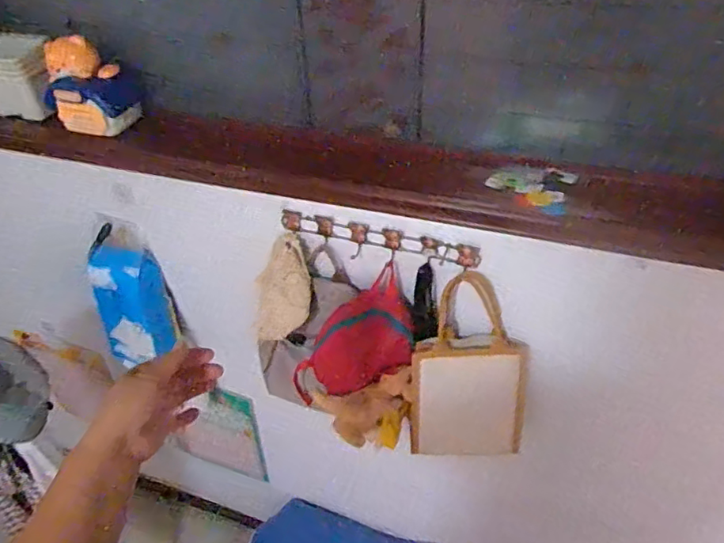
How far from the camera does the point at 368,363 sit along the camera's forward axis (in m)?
1.322

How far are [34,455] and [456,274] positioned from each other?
109.8 cm

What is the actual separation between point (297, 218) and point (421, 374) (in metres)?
0.443

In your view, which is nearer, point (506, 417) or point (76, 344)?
point (506, 417)

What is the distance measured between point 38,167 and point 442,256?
2.869 feet

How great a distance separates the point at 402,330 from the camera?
127.5 centimetres

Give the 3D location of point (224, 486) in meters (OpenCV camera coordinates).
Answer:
(-0.476, 0.743, 1.985)

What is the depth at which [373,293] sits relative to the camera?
1267 millimetres

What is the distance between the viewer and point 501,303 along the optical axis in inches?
48.69

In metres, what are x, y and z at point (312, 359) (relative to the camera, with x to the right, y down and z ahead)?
(-0.115, 0.207, 1.358)

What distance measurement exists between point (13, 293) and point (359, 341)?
893mm

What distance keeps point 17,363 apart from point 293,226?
0.671 meters

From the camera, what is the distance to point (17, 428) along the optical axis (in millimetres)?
1258

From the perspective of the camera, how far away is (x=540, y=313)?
124.5cm

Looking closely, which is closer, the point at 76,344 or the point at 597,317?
the point at 597,317

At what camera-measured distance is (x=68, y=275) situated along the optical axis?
1.480 m

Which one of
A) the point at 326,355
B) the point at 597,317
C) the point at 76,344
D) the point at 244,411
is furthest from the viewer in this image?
the point at 244,411

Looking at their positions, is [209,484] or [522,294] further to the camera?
[209,484]

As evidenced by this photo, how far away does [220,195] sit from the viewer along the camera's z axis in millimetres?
1536

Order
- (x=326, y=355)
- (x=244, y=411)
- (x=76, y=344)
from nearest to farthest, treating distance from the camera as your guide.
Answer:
(x=326, y=355) < (x=76, y=344) < (x=244, y=411)

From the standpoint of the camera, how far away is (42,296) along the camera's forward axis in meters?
1.481

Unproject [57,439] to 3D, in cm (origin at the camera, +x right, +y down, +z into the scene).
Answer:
(-83.1, 45.9, 154.4)

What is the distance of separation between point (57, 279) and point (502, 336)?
112.5cm
